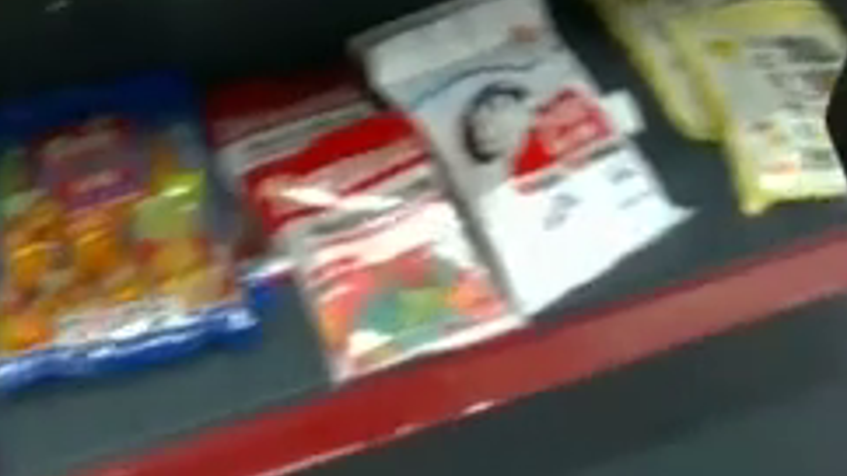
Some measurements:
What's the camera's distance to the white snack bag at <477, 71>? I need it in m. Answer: 0.763
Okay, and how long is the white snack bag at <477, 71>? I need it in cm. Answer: 19.9
